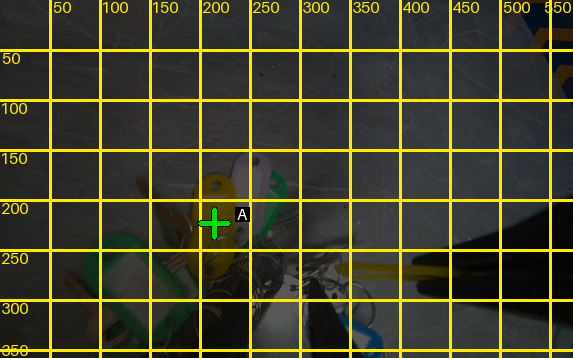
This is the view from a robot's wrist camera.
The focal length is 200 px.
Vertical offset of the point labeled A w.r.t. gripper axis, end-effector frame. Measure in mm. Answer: up by 21
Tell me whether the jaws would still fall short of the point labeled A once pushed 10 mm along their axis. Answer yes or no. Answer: yes
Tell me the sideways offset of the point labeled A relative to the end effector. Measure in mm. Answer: left by 32
